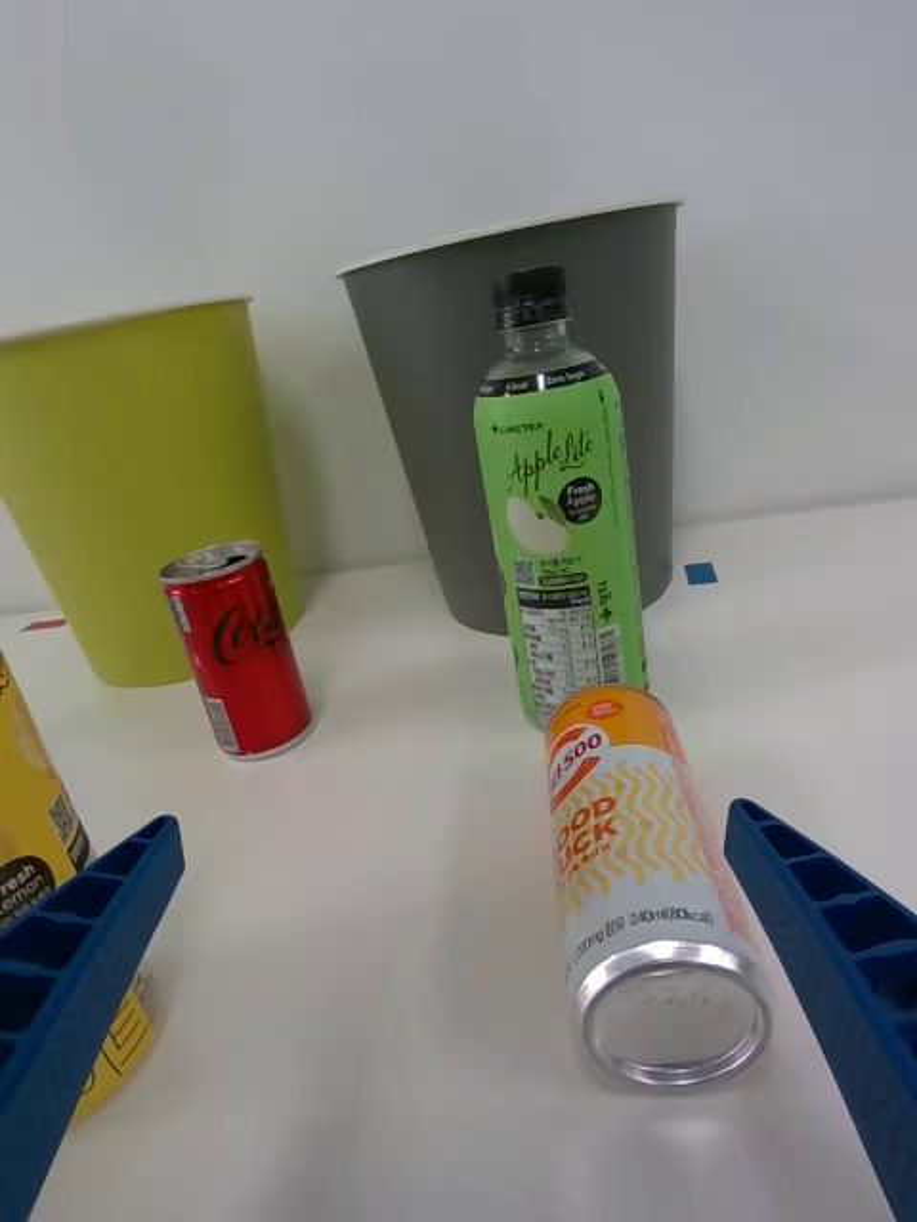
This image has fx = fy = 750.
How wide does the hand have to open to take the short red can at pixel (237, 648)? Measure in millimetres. Close to 50 millimetres.
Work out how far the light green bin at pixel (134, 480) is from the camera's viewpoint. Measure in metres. About 0.449 metres.
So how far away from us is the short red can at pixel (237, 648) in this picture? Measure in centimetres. About 36.7 centimetres.
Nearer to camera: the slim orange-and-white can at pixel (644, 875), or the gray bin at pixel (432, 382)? Should be the slim orange-and-white can.
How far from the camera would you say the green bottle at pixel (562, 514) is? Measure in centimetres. About 31.1 centimetres from the camera.
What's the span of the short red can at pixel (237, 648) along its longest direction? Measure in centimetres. Around 11.1 centimetres long.
